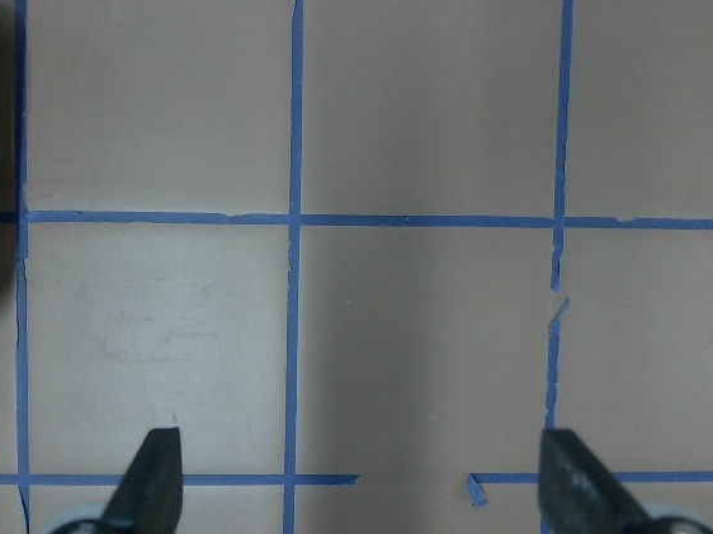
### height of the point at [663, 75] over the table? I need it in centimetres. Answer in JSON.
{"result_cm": 0.0}

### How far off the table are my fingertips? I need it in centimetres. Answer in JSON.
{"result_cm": 37.0}

